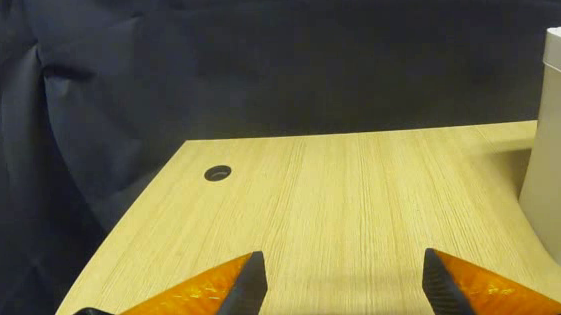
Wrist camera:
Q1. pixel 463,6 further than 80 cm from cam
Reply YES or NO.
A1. NO.

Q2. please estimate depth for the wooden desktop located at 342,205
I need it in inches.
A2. 19.2 in.

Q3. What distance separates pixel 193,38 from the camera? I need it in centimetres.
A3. 51.0 cm.

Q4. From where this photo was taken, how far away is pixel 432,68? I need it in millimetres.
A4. 497 mm.

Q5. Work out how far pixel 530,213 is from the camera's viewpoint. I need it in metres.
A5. 0.354 m.

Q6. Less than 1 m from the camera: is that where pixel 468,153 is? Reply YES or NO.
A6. YES.

